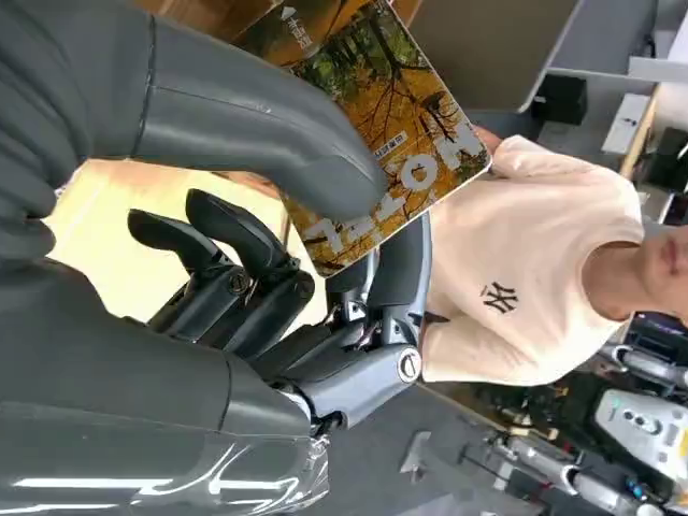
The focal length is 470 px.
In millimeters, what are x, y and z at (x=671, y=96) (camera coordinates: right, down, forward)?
(1919, -950, 2584)

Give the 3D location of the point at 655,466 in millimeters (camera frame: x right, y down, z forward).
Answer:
(1167, 782, 1647)

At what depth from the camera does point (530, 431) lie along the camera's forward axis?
2.008 m

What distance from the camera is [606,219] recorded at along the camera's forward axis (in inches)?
31.48

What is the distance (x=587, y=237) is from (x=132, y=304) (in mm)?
736

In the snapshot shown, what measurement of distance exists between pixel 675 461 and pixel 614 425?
22.8 cm

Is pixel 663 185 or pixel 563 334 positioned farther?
pixel 663 185

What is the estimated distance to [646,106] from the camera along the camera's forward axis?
2.540m

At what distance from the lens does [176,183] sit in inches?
16.08

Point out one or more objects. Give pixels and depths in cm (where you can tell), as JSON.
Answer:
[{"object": "card", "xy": [376, 129]}, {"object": "person", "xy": [564, 270], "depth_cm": 81.4}]

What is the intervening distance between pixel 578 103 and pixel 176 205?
3113mm

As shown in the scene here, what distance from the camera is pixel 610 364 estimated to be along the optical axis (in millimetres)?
2061

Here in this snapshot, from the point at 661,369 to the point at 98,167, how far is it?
7.390ft

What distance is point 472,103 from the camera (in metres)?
0.333

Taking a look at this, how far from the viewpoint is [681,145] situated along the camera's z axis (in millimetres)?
2705

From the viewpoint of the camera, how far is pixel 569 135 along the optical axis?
3.076 metres
